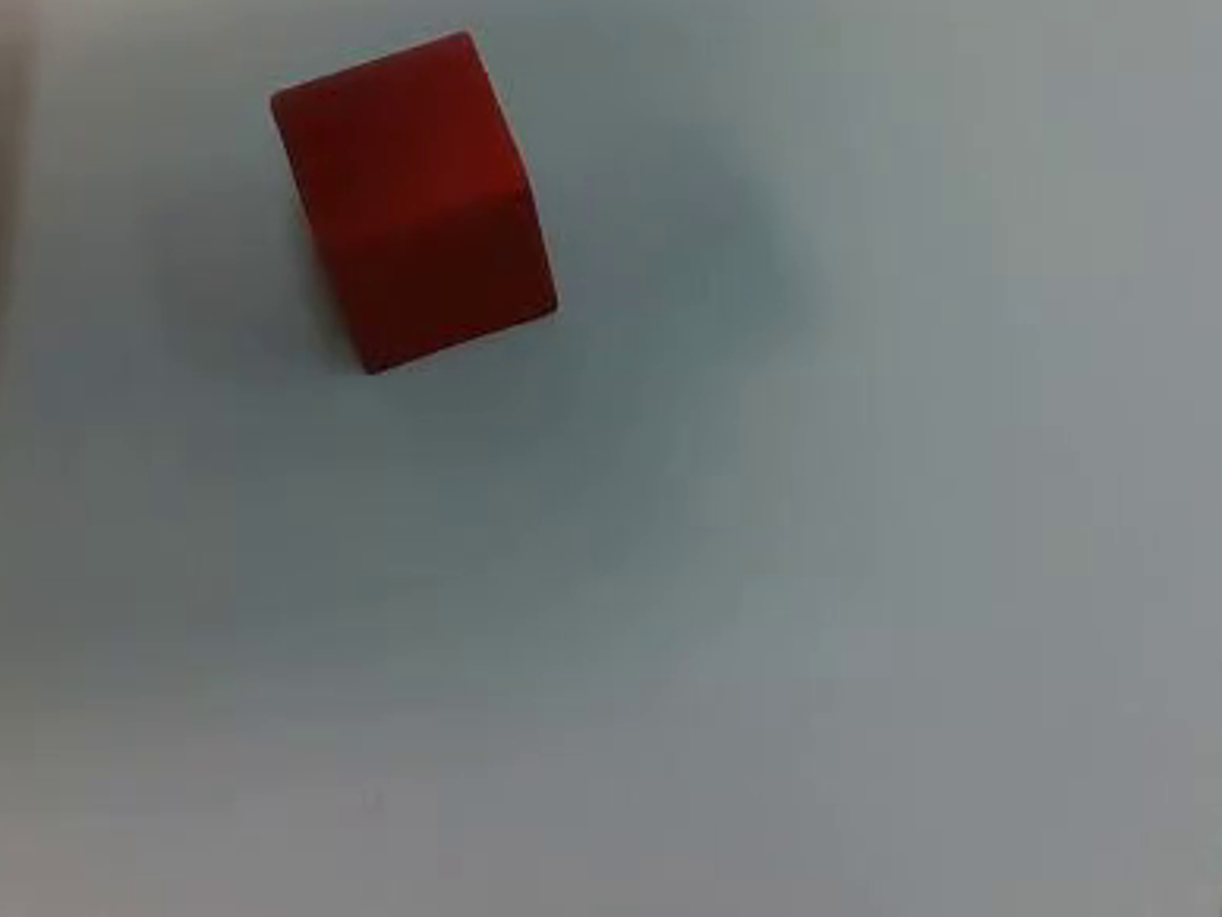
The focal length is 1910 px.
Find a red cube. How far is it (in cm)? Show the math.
Location: (404, 162)
Endpoints: (372, 64), (464, 339)
Apparent span = sqrt((464 - 372)**2 + (339 - 64)**2) = 290 px
Actual span ~ 6.6 cm
Distance = focal length * actual span / apparent span = 1910 * 6.6 / 290 = 43.5 cm
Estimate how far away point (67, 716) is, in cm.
41.4
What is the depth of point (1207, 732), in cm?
38.3
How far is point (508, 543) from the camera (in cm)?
42.4
